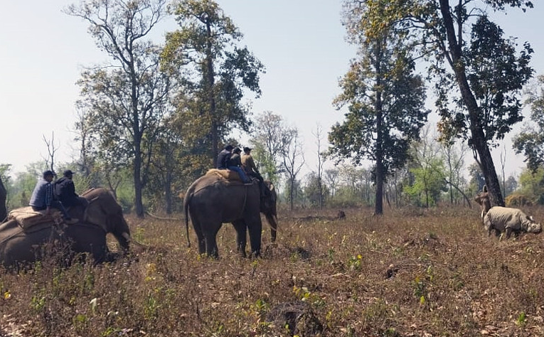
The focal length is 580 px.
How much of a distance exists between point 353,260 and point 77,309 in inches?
220

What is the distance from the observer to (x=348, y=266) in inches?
452

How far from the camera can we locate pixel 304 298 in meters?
8.60

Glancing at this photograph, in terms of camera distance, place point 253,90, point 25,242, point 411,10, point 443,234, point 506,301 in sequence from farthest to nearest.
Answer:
1. point 253,90
2. point 411,10
3. point 443,234
4. point 25,242
5. point 506,301

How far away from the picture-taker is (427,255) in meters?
12.5

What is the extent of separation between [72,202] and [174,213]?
3736 cm

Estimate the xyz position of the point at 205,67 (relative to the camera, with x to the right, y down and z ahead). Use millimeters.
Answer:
(-4431, -6713, 38242)

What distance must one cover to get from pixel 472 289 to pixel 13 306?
725 cm

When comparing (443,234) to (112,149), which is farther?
(112,149)

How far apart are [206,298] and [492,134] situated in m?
15.9

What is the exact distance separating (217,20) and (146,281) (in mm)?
29971

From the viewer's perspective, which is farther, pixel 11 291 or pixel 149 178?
pixel 149 178

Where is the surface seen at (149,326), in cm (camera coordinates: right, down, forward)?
(-161, 208, 759)

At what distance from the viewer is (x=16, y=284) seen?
9.78m

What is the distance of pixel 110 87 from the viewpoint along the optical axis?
1641 inches

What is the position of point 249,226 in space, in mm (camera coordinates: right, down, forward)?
(-564, 1431, 14315)

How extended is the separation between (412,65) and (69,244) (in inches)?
610

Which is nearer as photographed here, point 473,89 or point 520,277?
point 520,277

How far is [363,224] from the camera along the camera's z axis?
22.1m

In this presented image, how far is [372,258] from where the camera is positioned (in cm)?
1221

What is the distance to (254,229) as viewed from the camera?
1427 cm

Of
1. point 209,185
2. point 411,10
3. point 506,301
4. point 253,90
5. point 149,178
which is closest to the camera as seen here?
point 506,301

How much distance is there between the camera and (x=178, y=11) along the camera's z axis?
122 ft
